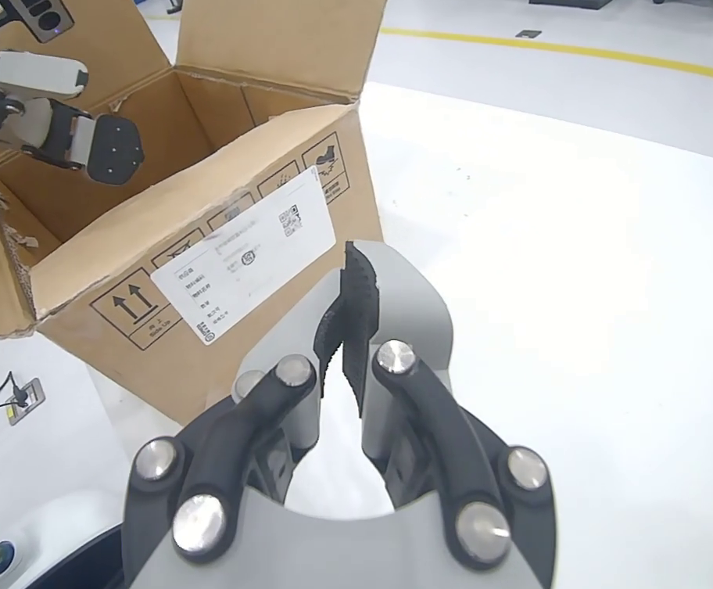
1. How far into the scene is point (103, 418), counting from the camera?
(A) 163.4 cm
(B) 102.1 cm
B
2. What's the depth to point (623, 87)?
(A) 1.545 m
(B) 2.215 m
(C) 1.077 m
A
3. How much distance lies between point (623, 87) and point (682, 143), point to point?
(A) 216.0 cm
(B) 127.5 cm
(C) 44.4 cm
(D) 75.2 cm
C
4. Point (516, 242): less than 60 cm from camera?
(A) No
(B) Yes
B
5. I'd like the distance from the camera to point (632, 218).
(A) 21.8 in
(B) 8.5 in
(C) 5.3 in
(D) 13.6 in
D
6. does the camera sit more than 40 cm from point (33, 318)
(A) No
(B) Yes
A
